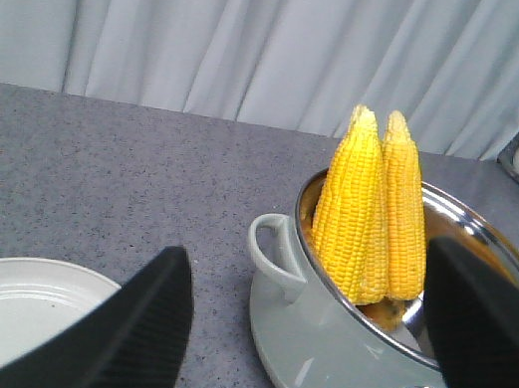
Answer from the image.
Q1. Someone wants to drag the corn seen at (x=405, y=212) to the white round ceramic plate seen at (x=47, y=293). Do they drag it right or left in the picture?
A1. left

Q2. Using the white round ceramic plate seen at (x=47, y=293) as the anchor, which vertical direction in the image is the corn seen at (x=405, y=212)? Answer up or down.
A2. up

